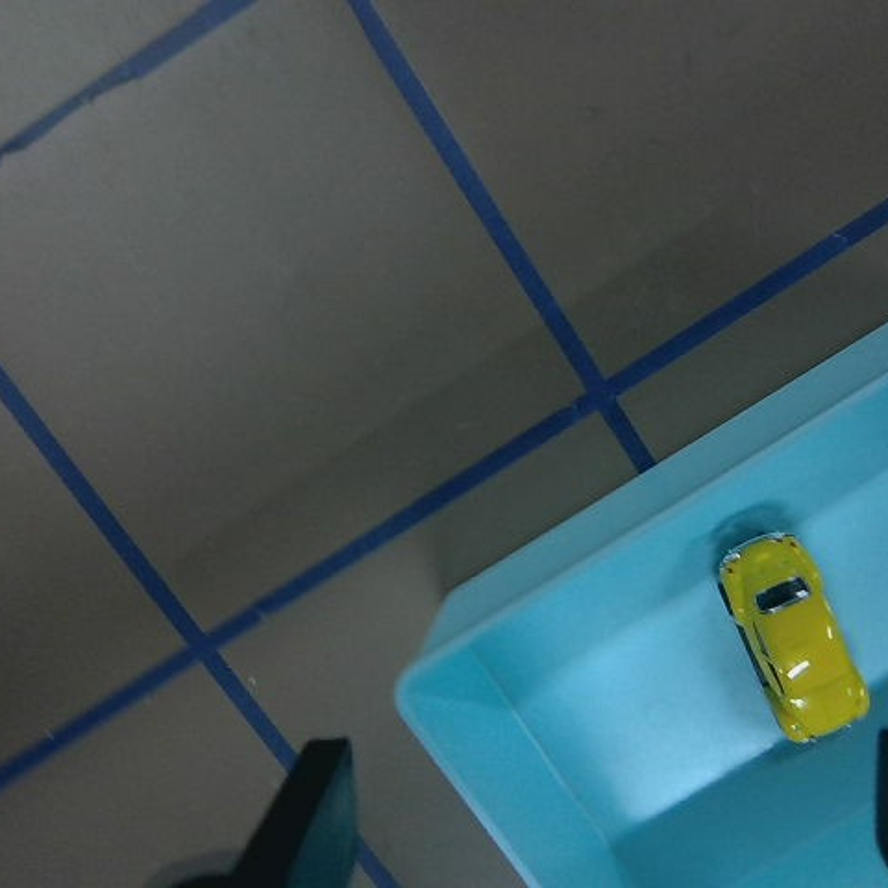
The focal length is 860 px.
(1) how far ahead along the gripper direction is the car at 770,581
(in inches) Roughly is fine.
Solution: 10in
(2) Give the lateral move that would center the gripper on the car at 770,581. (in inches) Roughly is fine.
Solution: 4in to the right
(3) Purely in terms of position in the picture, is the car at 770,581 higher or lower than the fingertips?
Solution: higher
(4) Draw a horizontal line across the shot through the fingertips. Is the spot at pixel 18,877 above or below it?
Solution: below
